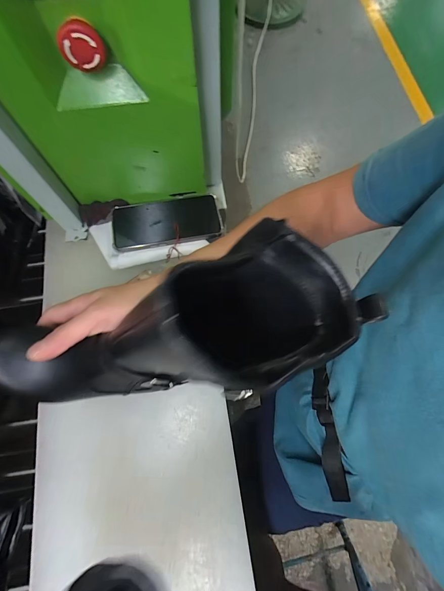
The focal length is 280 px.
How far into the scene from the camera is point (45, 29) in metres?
0.242

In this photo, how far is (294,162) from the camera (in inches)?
59.39

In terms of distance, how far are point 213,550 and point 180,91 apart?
49.4cm

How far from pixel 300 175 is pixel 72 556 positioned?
1629mm

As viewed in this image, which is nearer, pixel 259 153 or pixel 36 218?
pixel 36 218

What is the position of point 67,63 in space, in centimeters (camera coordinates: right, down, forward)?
(-14.3, -21.6, 26.4)

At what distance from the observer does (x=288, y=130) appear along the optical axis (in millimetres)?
1550

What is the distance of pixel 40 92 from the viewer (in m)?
0.275

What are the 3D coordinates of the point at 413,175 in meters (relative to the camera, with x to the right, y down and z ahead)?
(0.171, -0.107, 0.254)

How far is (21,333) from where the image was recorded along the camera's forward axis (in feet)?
1.521

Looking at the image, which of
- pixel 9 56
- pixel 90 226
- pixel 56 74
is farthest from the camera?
pixel 90 226

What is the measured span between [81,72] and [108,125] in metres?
0.050

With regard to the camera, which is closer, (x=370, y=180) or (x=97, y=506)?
(x=370, y=180)

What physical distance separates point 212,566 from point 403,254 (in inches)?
14.92

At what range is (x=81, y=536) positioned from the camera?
321mm

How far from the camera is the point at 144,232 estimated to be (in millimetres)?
520

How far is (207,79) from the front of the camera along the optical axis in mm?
389

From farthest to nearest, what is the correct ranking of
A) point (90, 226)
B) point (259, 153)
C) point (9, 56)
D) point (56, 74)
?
1. point (259, 153)
2. point (90, 226)
3. point (56, 74)
4. point (9, 56)

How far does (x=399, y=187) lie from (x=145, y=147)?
11.31 inches

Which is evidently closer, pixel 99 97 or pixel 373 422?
pixel 373 422

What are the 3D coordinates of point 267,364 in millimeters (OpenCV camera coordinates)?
(25, 38, 154)

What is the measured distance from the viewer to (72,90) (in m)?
0.286

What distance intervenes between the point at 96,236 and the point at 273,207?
273mm
